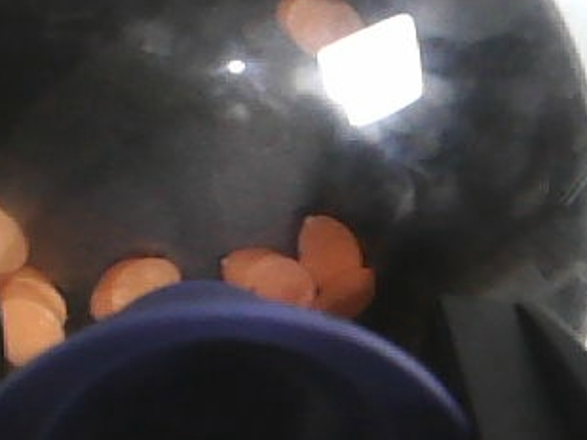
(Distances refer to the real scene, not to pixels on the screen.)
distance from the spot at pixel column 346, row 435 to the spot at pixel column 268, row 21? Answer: roughly 6.2 in
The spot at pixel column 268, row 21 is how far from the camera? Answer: roughly 9.2 in
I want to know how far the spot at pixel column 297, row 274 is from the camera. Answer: roughly 10.0 in
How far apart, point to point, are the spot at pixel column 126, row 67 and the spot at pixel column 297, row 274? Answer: roughly 2.8 in
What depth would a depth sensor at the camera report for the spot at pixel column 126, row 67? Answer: roughly 9.5 in
